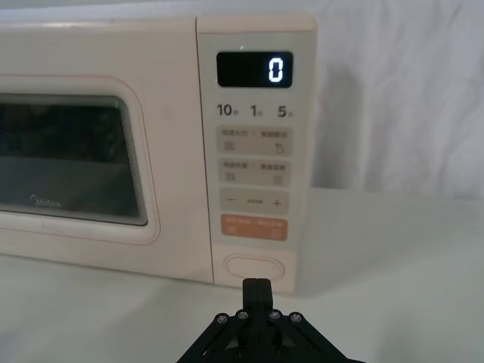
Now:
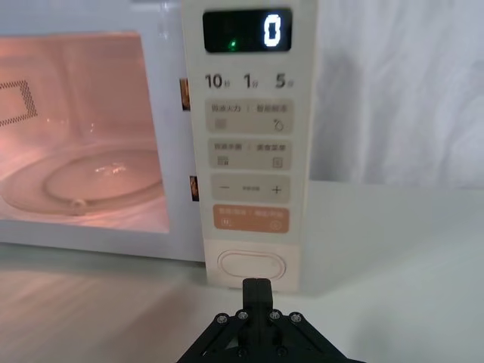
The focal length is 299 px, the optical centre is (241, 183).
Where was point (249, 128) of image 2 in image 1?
[254, 150]
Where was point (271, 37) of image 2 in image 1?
[274, 75]
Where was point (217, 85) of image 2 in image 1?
[227, 113]
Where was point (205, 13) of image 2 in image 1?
[219, 53]
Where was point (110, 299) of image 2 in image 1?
[127, 294]
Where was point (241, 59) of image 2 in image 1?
[248, 93]
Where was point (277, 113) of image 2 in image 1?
[279, 138]
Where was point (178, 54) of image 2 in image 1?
[194, 86]
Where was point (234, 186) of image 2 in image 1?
[240, 199]
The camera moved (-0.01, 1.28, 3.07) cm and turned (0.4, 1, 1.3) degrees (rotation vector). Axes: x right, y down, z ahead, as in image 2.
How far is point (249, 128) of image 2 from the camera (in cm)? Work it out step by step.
Same point in image 1: (254, 150)
Lens distortion: small
With the camera's turn undone = (254, 150) rotated by (-0.4, -1, -1.3) degrees = (248, 152)
Shift in y = 152 - 128 = 24 px
Pixels from centre = 152 - 183 = -31 px
Depth = (focal length × move down - pixels from centre × move ahead) / shift = (299 × 1.28 - (-31) × 3.07) / 24 = (382.72 - (-95.17)) / 24 = 477.89 / 24 = 19.9 cm
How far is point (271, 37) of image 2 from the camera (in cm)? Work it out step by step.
Same point in image 1: (274, 75)
Lens distortion: small
With the camera's turn undone = (274, 75) rotated by (-0.4, -1, -1.3) degrees = (266, 77)
Shift in y = 77 - 37 = 40 px
Pixels from centre = 77 - 183 = -106 px
Depth = (focal length × move down - pixels from centre × move ahead) / shift = (299 × 1.28 - (-106) × 3.07) / 40 = (382.72 - (-325.42)) / 40 = 708.14 / 40 = 17.7 cm
